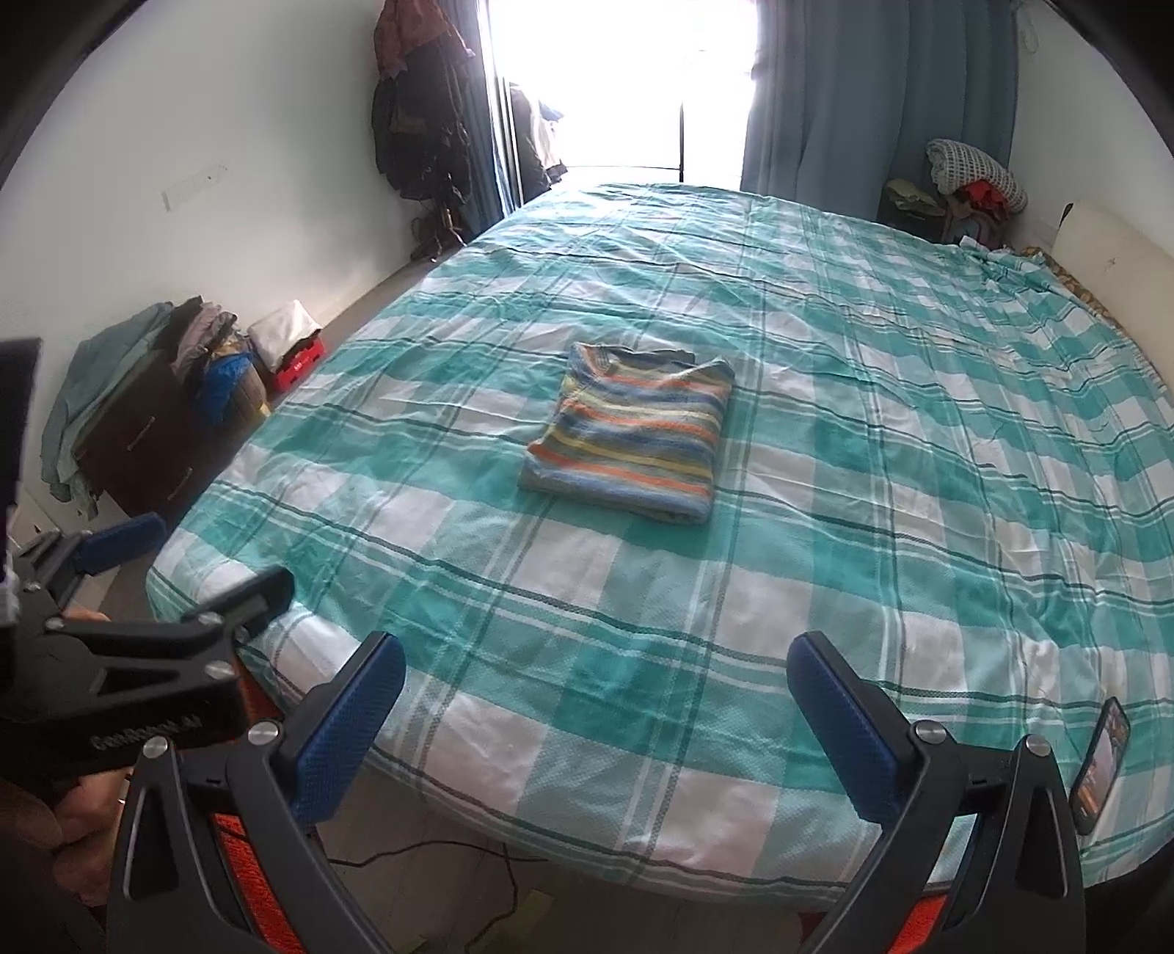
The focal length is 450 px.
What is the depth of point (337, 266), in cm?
179.7
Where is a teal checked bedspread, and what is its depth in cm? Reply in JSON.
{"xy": [943, 472], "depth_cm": 45.1}
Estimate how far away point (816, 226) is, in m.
1.103
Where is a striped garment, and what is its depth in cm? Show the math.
Position in the image: (633, 432)
Edges: (555, 412), (716, 444)
Apparent size = sqrt((716 - 555)^2 + (444 - 412)^2) = 164 px
Real size ≈ 18.6 cm
Depth = focal length * real size / apparent size = 450 * 18.6 / 164 = 51.0 cm
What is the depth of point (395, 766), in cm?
28.4
